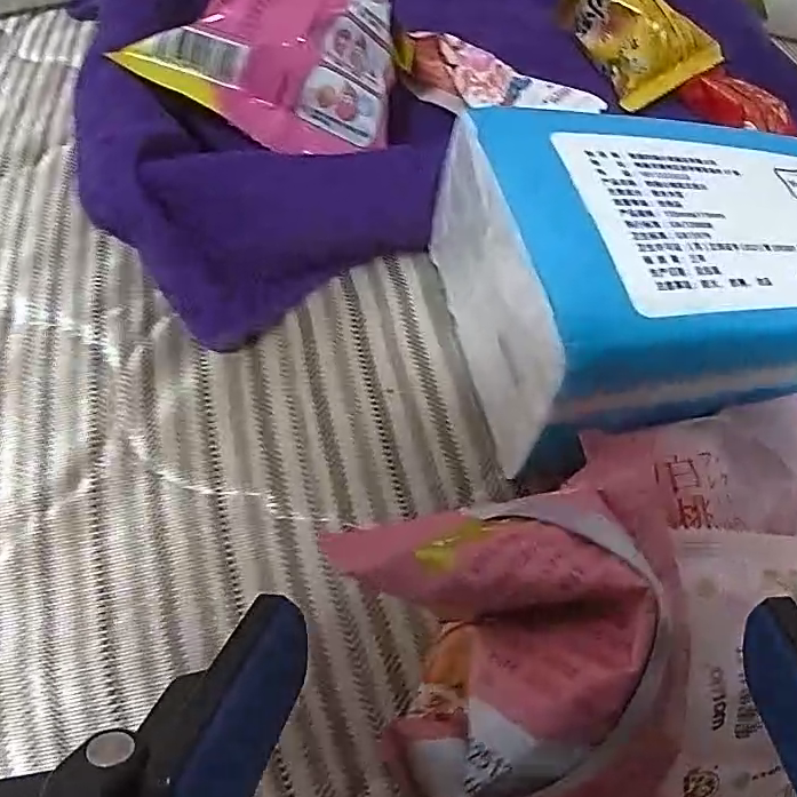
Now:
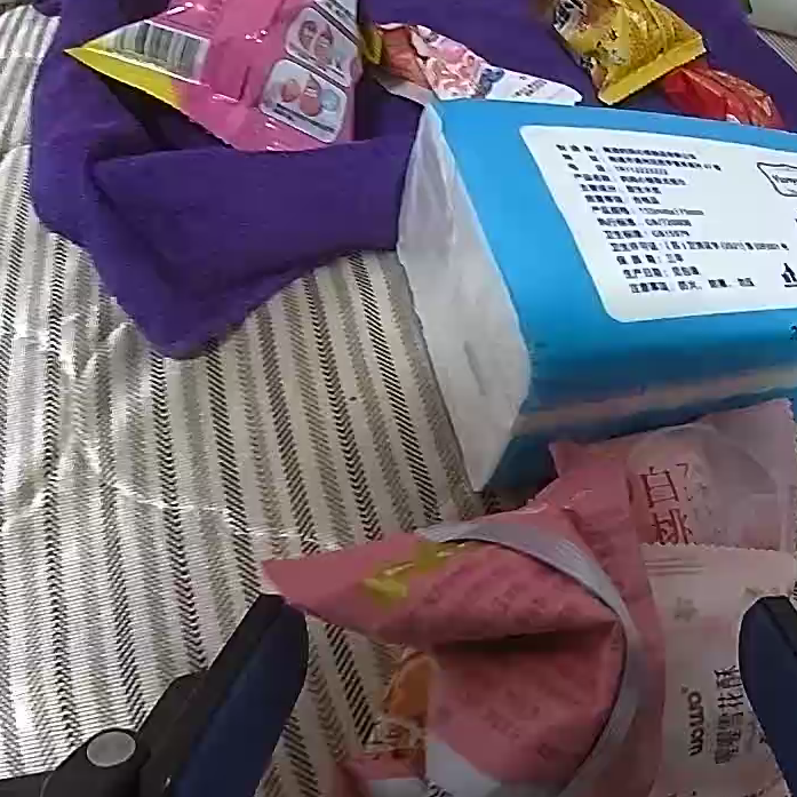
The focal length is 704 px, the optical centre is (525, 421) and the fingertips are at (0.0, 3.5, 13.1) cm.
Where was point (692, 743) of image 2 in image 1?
[714, 717]
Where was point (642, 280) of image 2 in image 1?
[667, 279]
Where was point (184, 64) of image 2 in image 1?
[224, 69]
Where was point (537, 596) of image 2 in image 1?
[576, 564]
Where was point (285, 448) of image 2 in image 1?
[326, 437]
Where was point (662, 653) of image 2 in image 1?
[687, 627]
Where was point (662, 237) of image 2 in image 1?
[685, 238]
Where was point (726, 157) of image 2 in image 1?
[745, 163]
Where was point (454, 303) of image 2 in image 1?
[488, 300]
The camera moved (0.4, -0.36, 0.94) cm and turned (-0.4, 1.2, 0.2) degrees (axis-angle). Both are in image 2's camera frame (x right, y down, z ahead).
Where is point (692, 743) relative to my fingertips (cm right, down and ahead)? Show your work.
Same point in image 1: (714, 717)
Lens distortion: too large to triangulate
Estimated depth ≈ 13.5 cm
Right of the camera ≈ 3.5 cm
Down from the camera ≈ 6.8 cm
Offset = (right, down, depth) - fingertips = (3.5, 6.8, 13.5) - (0.0, 3.5, 13.1) = (3.5, 3.3, 0.4) cm
Between the fingers? no
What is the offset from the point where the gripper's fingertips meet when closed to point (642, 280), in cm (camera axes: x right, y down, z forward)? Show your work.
Same point in image 1: (667, 279)
Lens distortion: small
Corrected for the turn = (667, 279) rotated by (0.4, -1.2, -0.2) degrees = (651, 274)
Shift in x = 651 - 642 = 9 px, too small to triangulate
Estimated depth ≈ 15.0 cm
Right of the camera = (x - centre x) × depth / focal length = (642 - 525) × 15.0 / 704 = 2.5 cm
Down from the camera = (y - centre y) × depth / focal length = (280 - 421) × 15.0 / 704 = -3.0 cm
Offset = (right, down, depth) - fingertips = (2.5, -3.0, 15.0) - (0.0, 3.5, 13.1) = (2.5, -6.5, 1.9) cm
Between the fingers? no
